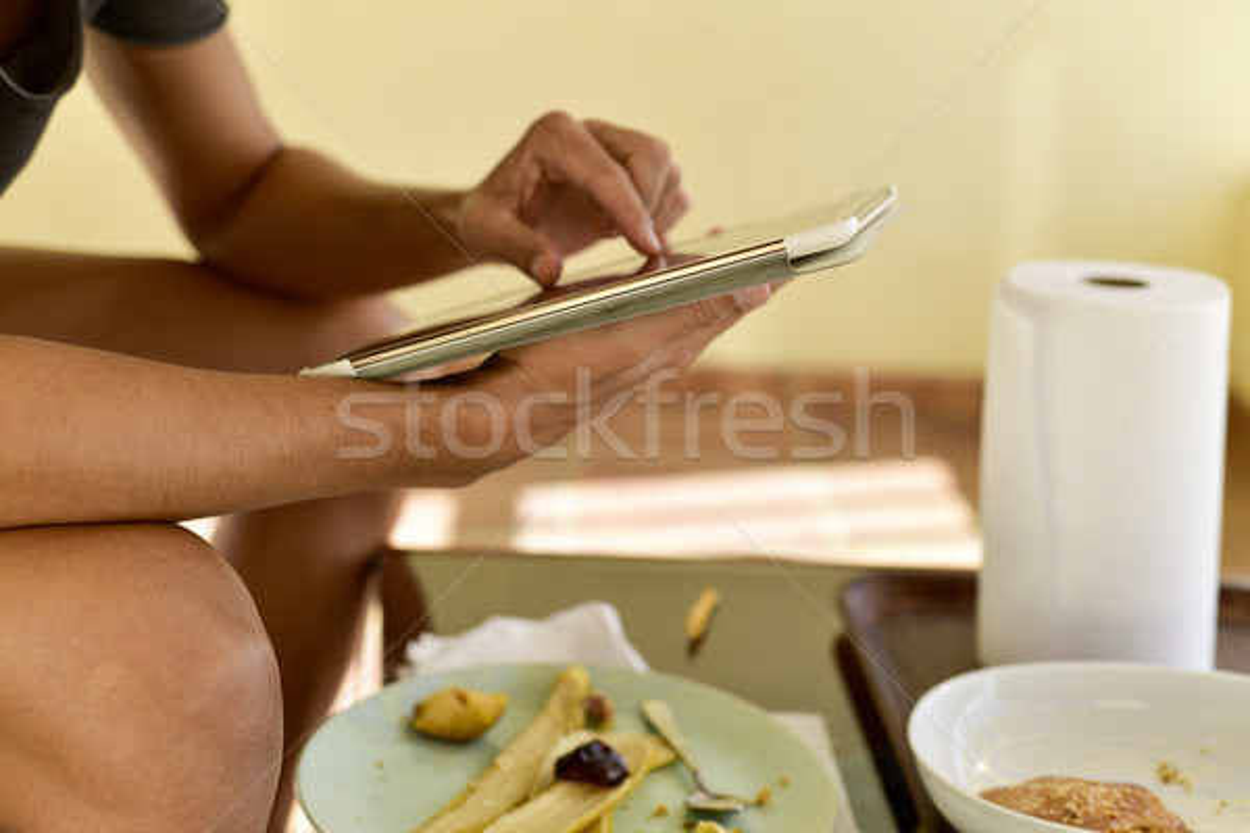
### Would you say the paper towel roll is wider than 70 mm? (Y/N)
Y

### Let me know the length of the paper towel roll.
about 197 mm

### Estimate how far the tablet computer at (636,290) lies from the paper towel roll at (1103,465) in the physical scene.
about 292 mm

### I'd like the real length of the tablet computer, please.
about 263 mm

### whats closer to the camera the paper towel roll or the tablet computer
the tablet computer

